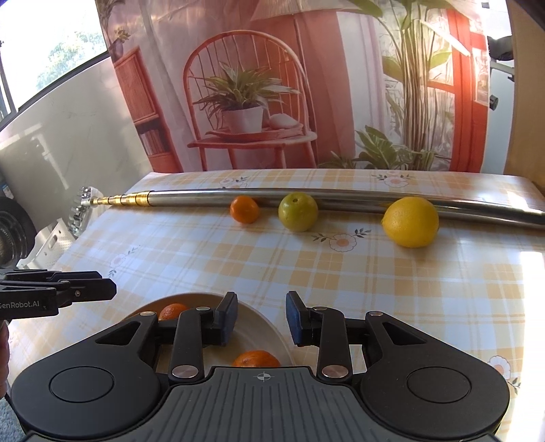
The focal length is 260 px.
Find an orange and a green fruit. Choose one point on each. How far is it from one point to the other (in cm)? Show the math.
Orange: pixel (245, 209), depth ≈ 33.0 cm
Green fruit: pixel (298, 209), depth ≈ 28.6 cm
Offset in the image plane ≈ 6.3 cm
Depth offset = 33.0 − 28.6 = 4.4 cm
Straight-line distance = √(offset in the image plane² + depth offset²) = √(6.3² + 4.4²) = 7.7 cm
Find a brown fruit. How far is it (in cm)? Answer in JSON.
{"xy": [169, 312], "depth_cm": 20.7}
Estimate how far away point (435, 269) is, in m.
0.215
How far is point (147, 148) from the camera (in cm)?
95.1
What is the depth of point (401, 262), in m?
0.235
